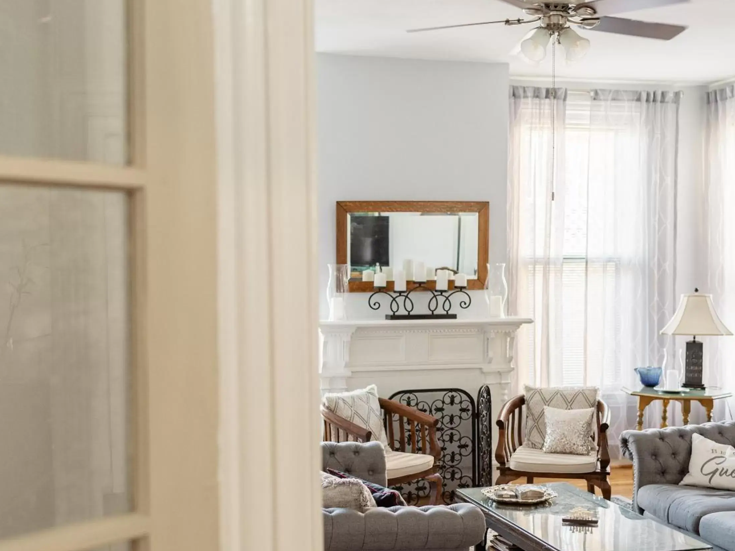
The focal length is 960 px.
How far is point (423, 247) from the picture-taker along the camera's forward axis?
21.4ft

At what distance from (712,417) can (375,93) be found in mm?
3606

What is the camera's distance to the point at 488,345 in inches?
257

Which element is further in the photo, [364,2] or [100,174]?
[364,2]

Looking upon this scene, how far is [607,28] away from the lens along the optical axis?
4.43 meters

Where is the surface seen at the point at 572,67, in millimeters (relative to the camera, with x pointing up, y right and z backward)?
(1493, 1474, -6859)

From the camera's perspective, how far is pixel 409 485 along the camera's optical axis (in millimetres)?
6346

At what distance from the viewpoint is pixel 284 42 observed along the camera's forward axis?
119 centimetres

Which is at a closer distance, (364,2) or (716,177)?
(364,2)

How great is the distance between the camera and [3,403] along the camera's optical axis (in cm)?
102

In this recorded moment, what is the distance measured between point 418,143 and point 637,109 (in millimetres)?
1956

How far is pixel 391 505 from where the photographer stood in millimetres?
3660

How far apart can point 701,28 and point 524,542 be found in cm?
321

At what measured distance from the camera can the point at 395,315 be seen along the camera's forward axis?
646 cm

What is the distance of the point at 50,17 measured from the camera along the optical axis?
3.49ft

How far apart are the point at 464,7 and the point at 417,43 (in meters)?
0.98

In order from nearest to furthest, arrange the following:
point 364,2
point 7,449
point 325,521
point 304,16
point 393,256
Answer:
point 7,449 → point 304,16 → point 325,521 → point 364,2 → point 393,256

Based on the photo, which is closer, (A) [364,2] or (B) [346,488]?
(B) [346,488]

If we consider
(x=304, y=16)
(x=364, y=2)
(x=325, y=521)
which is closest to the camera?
(x=304, y=16)

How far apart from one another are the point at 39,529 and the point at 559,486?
4.24 metres

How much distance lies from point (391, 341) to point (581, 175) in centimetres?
207

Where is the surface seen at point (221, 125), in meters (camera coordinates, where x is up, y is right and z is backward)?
(0.18, -0.17, -1.16)

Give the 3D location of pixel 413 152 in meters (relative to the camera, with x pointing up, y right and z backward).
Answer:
(0.83, 0.31, -6.50)
